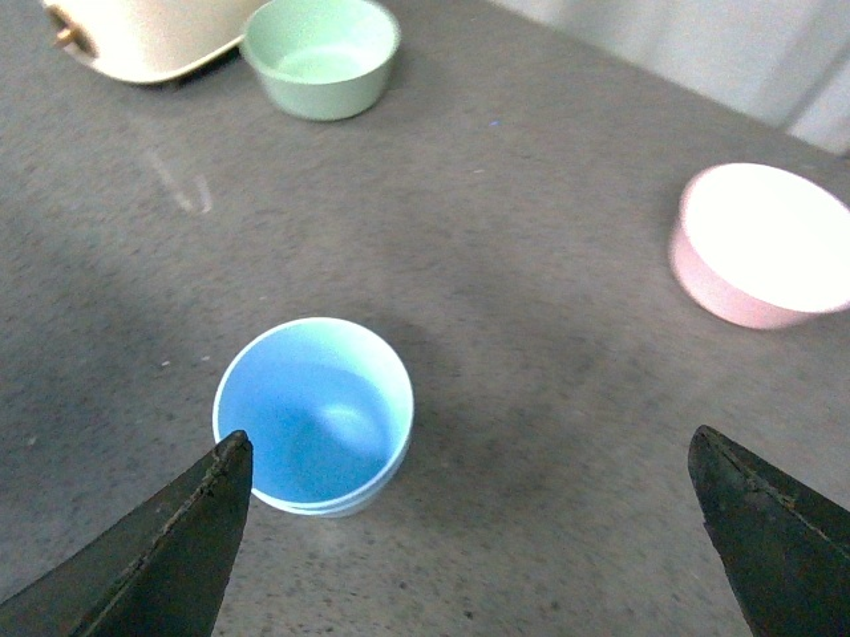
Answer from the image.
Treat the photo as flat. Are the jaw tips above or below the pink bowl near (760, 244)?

Below.

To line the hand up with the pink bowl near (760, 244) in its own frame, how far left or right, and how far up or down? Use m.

0.24 meters to the right, then 0.07 meters down.

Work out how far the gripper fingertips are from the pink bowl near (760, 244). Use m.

Approximately 0.38 meters.

